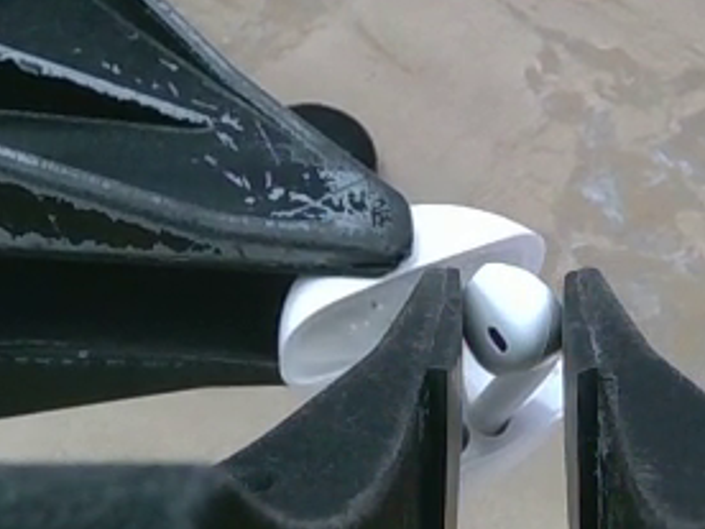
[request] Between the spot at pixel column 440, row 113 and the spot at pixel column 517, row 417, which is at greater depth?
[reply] spot at pixel column 440, row 113
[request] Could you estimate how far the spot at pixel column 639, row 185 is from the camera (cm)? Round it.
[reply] 38
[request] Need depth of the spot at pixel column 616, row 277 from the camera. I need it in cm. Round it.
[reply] 36
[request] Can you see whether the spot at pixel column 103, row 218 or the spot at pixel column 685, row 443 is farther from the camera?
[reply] spot at pixel column 103, row 218
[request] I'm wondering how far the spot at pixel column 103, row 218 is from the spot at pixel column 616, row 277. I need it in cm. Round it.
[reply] 25
